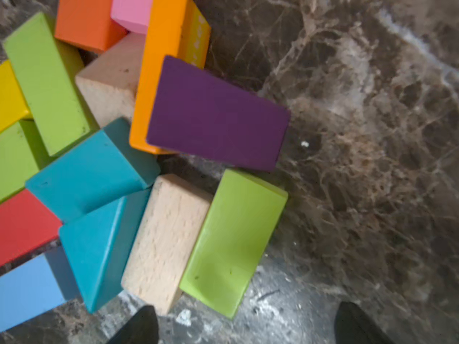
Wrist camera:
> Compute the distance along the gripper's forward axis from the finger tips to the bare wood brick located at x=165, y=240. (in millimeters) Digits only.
31
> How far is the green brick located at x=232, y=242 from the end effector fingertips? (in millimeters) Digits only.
29
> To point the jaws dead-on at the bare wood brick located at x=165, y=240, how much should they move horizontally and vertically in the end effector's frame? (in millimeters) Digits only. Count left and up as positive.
+42, +9
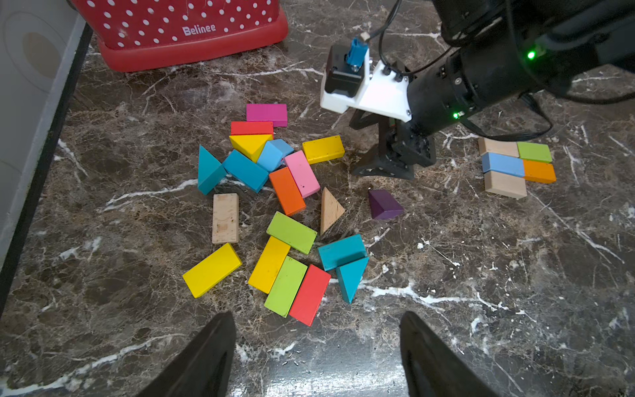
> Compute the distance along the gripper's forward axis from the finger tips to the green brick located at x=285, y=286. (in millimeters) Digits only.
131
